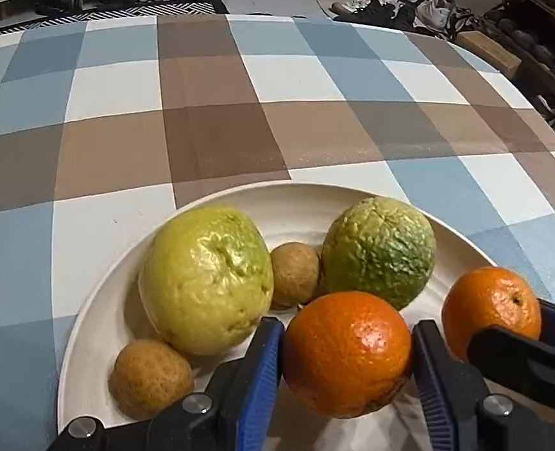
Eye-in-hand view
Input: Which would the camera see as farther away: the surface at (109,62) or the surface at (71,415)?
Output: the surface at (109,62)
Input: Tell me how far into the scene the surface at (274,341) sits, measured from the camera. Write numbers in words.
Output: one hundred twelve millimetres
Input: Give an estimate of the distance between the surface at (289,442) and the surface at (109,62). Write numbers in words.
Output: two hundred seventy-three millimetres
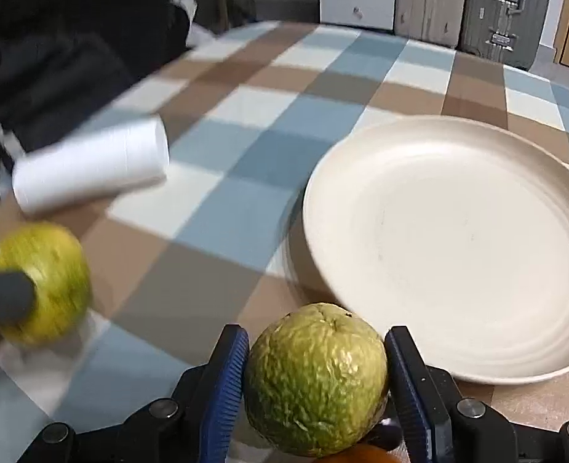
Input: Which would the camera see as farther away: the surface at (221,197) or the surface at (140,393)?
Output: the surface at (221,197)
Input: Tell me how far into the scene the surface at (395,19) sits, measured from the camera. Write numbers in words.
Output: one thousand four hundred fifty-seven millimetres
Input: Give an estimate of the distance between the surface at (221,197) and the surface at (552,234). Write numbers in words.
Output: two hundred eighteen millimetres
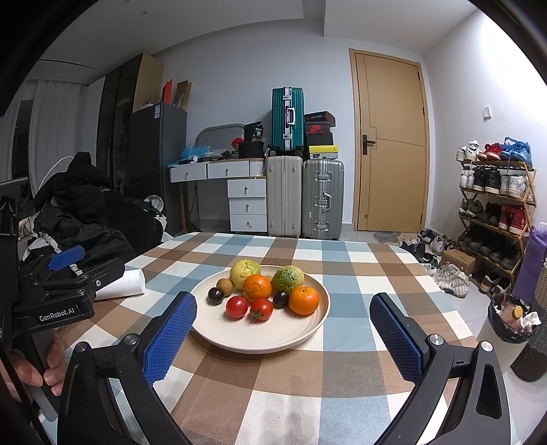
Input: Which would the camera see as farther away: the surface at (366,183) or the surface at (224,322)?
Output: the surface at (366,183)
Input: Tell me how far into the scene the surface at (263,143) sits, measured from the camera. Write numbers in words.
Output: one thousand seven hundred seventy-five millimetres
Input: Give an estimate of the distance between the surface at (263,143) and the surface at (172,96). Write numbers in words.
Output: one thousand six hundred thirty-six millimetres
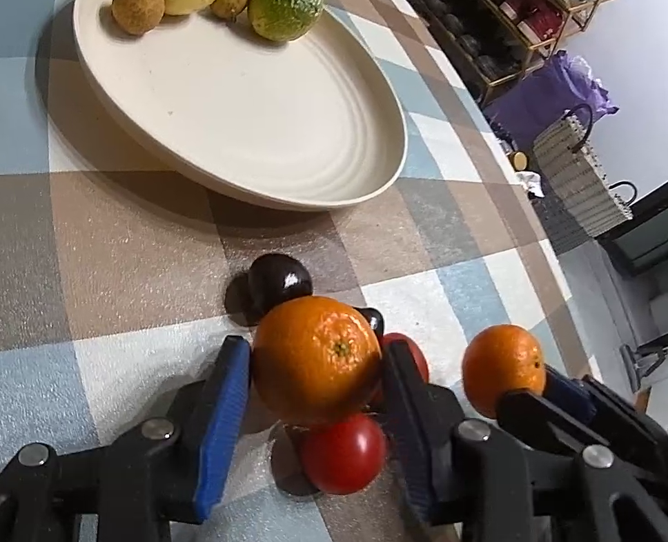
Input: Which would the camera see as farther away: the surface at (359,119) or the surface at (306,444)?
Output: the surface at (359,119)
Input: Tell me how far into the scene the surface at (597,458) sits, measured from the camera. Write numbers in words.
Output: sixty-seven millimetres
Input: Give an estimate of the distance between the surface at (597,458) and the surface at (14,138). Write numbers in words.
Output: two hundred two millimetres
